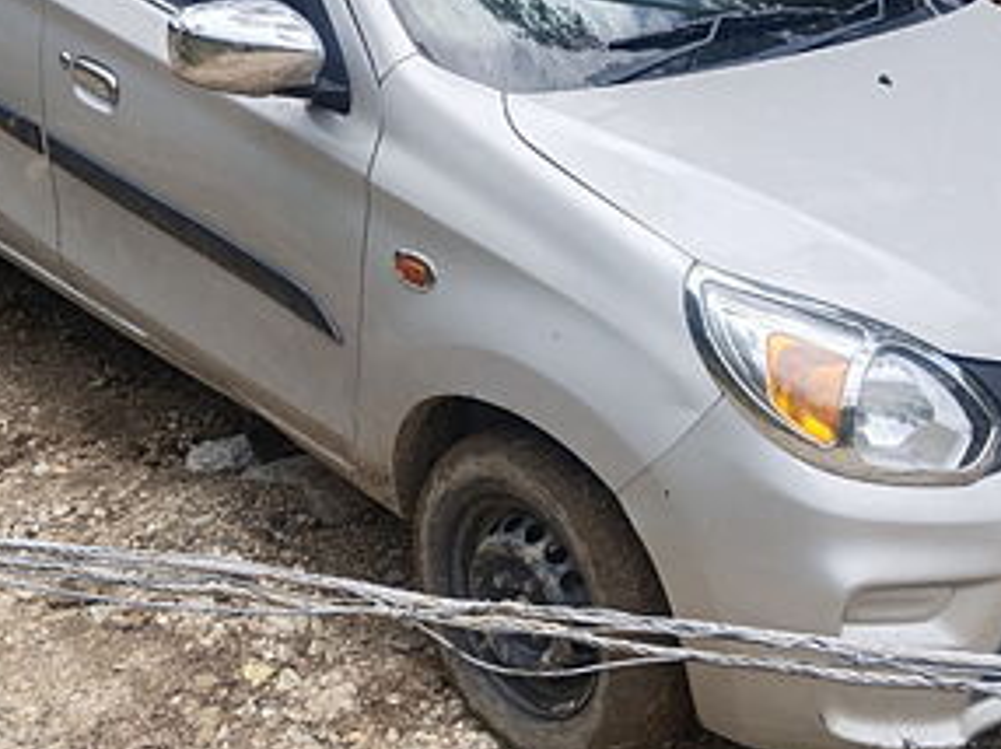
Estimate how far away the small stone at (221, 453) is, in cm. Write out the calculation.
Opposite edges: (185, 463), (256, 452)
Actual span: about 17.0 cm
Span in pixels = sqrt((256 - 185)^2 + (463 - 452)^2) = 72 px
Focal length: about 1880 px
Distance from the camera = focal length * actual span / span in pixels = 1880 * 17.0 / 72 = 443.9 cm
